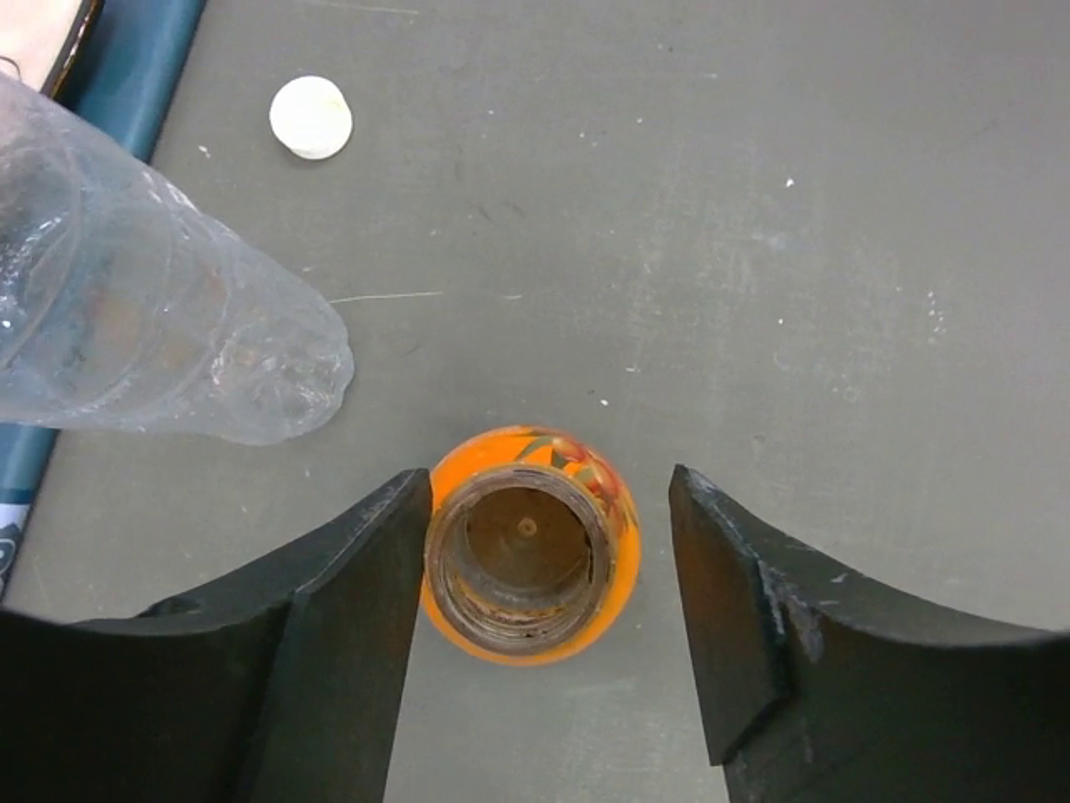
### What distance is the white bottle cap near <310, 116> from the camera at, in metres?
0.263 m

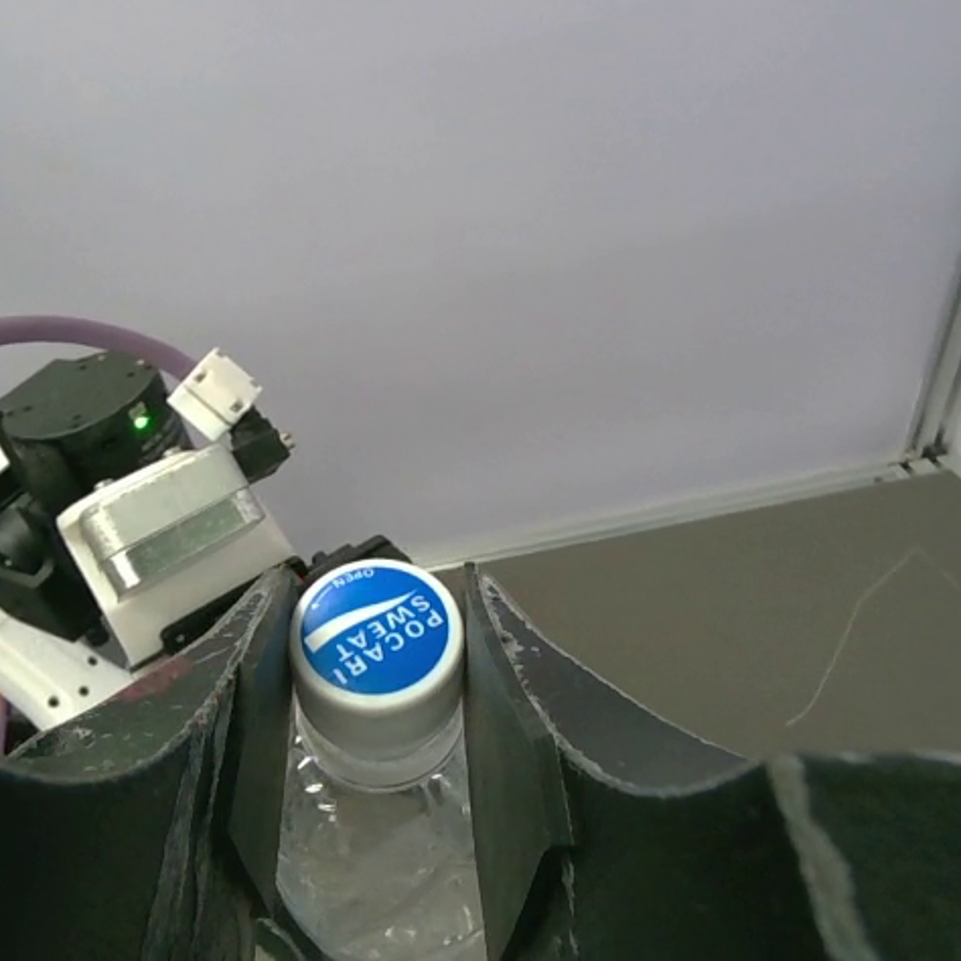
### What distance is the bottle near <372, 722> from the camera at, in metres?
0.123 m

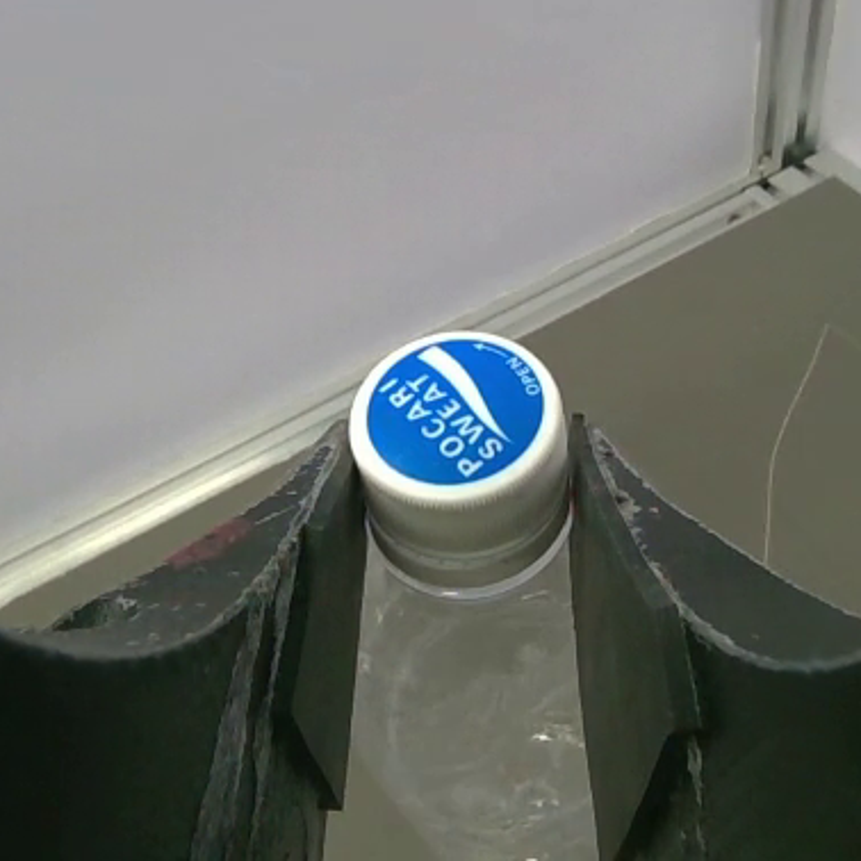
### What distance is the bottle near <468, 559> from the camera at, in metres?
0.120 m

